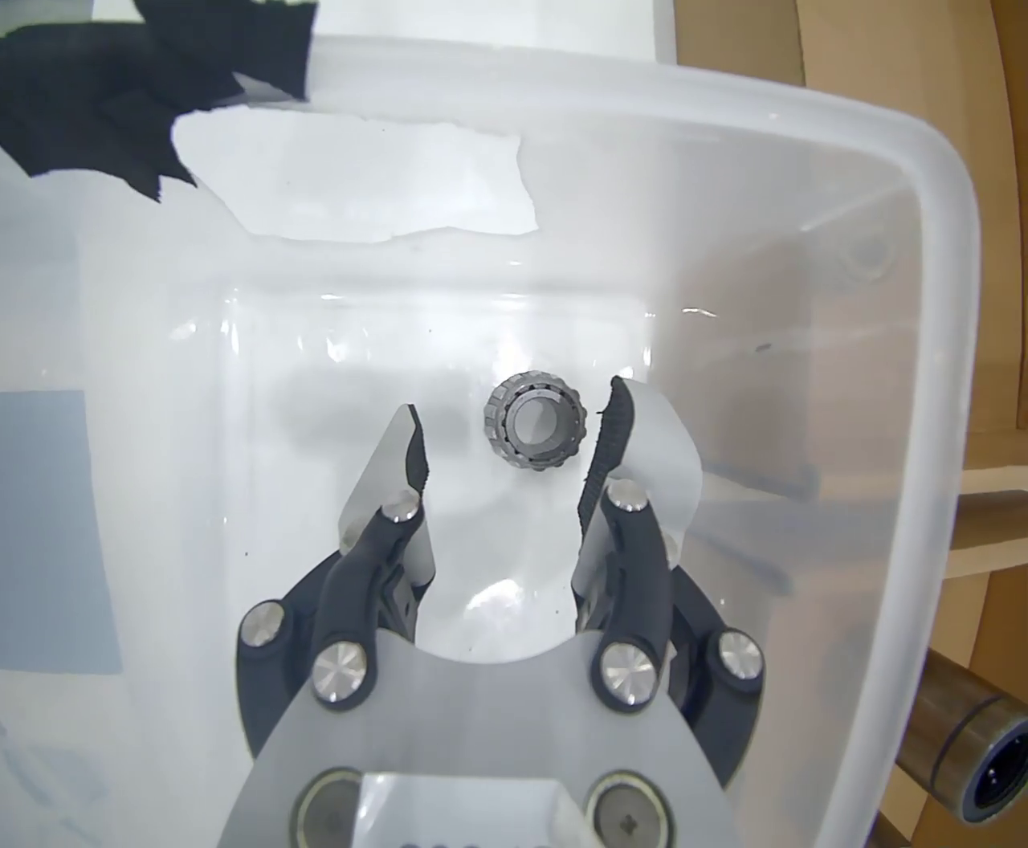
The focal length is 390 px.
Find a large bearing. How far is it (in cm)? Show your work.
Location: (533, 413)
Opposite edges: (484, 420), (584, 420)
Size in the image = 584 - 484 = 100 px
Physical size ≈ 3.6 cm
Distance from the camera = focal length × physical size / size in the image = 390 × 3.6 / 100 = 14.0 cm
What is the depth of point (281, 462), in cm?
15.2
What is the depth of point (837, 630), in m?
0.076
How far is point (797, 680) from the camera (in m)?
0.084
